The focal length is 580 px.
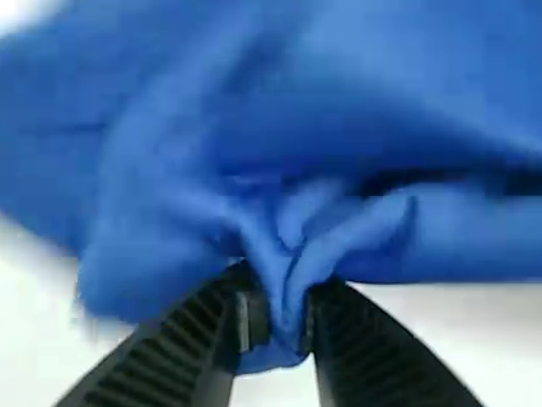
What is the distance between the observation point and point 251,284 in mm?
123

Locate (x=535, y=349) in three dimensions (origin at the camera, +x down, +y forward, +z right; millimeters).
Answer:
(36, 144, 66)

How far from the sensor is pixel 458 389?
8.9cm

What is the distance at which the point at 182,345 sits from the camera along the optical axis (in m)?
0.102

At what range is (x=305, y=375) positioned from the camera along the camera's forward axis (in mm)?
151

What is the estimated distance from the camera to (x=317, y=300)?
0.115 m

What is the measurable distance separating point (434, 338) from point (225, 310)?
63mm

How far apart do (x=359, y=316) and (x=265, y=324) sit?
23mm

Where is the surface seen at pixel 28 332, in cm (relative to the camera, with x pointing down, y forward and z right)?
(3.5, 15.9, -6.5)

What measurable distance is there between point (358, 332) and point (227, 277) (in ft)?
0.107

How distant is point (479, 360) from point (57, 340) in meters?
0.111

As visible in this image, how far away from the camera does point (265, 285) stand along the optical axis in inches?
4.86

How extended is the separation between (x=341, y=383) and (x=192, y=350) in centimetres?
2.7

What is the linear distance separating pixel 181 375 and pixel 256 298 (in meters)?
0.029

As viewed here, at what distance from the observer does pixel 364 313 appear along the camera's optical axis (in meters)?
0.109

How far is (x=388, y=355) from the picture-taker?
9.7 centimetres

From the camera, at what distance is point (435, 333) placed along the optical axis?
147 mm

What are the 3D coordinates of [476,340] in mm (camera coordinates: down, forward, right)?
(35, 146, 52)
